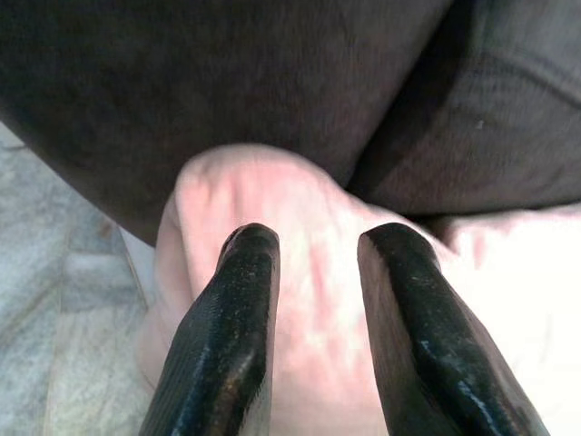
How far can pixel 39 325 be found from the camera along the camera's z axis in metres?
0.419

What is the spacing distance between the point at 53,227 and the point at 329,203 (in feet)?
1.437

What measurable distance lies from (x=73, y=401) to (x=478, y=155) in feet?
1.491

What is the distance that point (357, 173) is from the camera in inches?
9.78

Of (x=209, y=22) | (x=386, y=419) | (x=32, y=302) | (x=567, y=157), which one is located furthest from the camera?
(x=32, y=302)

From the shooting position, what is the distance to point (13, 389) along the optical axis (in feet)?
1.276

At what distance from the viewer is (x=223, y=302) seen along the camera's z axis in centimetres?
6.2

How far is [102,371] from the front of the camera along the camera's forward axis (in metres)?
0.409

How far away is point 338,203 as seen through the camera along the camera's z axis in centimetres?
18.3

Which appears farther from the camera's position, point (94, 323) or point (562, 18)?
point (94, 323)

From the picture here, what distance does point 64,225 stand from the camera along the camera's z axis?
0.472 m

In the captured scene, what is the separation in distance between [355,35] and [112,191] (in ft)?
0.597

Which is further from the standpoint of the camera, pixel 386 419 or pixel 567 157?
pixel 567 157

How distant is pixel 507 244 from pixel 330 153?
117 millimetres

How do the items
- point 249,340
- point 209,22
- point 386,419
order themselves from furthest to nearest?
1. point 209,22
2. point 386,419
3. point 249,340

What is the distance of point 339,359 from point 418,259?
0.112 m

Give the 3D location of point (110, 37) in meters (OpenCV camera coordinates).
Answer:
(-0.070, -0.068, 0.139)

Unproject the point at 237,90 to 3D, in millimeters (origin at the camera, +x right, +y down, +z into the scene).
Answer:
(-26, -58, 169)

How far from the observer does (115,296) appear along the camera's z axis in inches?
17.52

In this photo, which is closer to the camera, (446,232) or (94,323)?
(446,232)

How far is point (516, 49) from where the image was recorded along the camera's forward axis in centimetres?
14.4

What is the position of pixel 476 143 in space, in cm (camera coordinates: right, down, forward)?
(9.0, -3.6, 18.0)

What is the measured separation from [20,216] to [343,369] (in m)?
0.483
